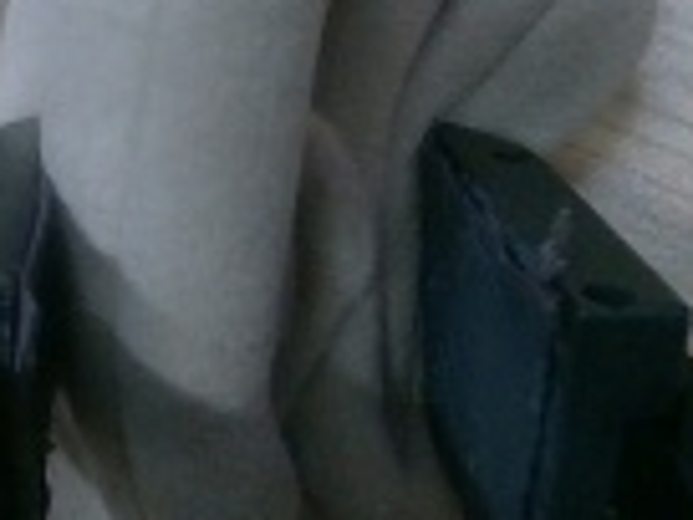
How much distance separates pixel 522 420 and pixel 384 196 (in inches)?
0.96

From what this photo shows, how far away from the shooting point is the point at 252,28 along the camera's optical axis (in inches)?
3.20

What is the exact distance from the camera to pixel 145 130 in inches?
3.19

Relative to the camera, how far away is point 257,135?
0.268ft

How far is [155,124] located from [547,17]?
0.124ft

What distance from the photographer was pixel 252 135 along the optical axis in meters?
0.082

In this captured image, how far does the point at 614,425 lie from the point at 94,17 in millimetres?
47

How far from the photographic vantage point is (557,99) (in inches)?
3.96

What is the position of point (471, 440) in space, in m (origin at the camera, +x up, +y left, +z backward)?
(-0.013, -0.008, -0.084)

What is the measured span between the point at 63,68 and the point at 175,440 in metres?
0.030

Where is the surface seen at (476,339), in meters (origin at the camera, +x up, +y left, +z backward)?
(-0.006, -0.009, -0.084)

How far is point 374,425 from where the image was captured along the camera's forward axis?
0.090 m

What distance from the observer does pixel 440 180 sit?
0.297 ft

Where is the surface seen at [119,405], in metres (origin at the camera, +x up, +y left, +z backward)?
(-0.011, 0.017, -0.082)

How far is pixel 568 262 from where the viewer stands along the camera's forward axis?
77 millimetres

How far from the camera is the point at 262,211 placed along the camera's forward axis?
82 millimetres
